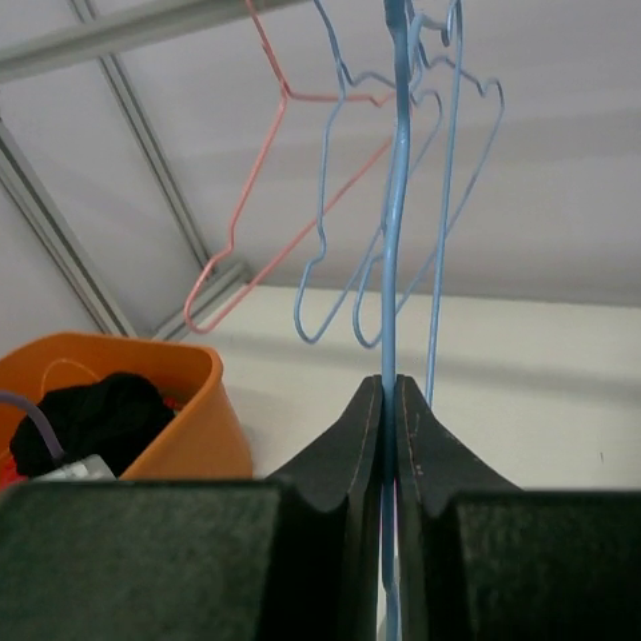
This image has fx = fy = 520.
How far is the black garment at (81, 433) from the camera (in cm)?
55.2
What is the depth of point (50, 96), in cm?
84.2
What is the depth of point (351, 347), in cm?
83.9
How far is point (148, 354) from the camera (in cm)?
66.0
